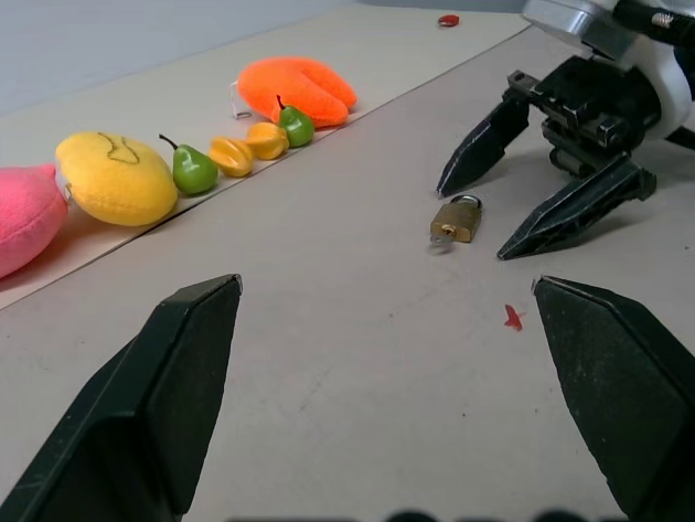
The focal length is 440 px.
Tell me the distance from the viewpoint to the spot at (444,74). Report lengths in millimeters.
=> Roughly 483 millimeters
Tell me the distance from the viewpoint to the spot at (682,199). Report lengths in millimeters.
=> Roughly 254 millimeters
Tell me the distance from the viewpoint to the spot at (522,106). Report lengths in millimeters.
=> Roughly 264 millimeters
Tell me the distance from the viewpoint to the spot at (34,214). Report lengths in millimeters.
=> Roughly 249 millimeters
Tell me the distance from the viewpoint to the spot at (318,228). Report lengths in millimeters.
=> Roughly 270 millimeters
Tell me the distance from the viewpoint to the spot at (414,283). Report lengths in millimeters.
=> Roughly 223 millimeters
